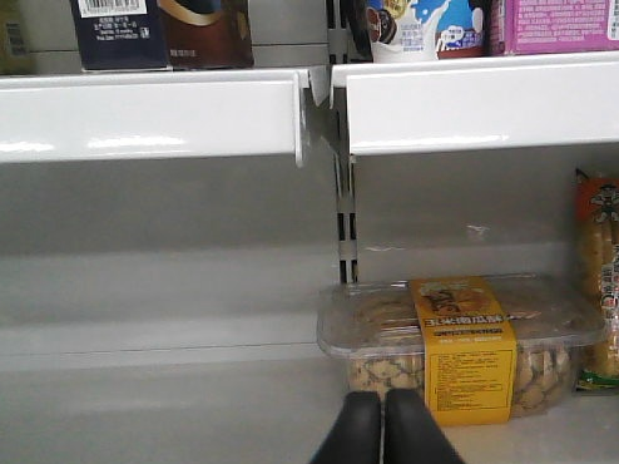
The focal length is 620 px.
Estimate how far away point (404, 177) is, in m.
0.604
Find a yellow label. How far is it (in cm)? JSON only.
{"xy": [469, 335], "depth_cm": 49.2}
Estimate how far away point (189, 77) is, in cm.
24.1
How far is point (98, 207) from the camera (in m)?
0.612
